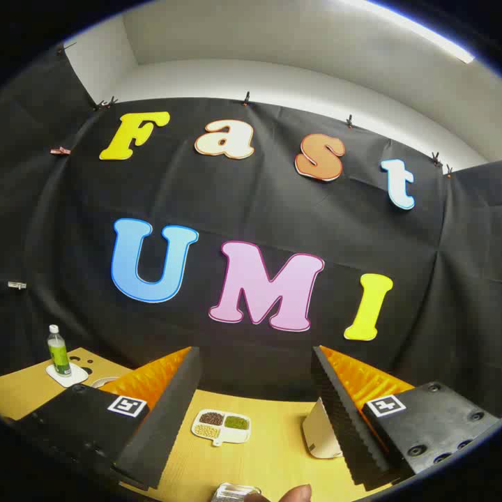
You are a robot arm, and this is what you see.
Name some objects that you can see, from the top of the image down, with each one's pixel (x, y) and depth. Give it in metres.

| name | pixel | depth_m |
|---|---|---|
| yellow letter | [137, 127] | 0.729 |
| yellow letter | [232, 139] | 0.751 |
| blue letter U | [131, 233] | 0.719 |
| purple letter M | [247, 274] | 0.743 |
| yellow letter | [376, 286] | 0.779 |

